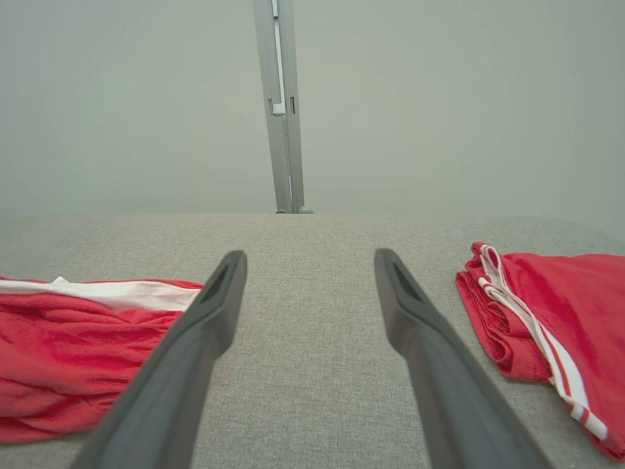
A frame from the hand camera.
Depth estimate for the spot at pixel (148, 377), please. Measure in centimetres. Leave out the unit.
6.2
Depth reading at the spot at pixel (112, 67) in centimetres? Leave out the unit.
68.5
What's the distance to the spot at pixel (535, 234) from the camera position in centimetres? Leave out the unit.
41.9
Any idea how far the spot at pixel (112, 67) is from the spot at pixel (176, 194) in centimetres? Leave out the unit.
31.9
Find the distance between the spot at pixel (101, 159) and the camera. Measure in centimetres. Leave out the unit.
79.8
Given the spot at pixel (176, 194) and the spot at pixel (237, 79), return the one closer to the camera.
spot at pixel (237, 79)
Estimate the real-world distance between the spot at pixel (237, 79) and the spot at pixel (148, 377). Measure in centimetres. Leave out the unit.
72.9
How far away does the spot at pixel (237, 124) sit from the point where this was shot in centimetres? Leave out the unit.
72.9
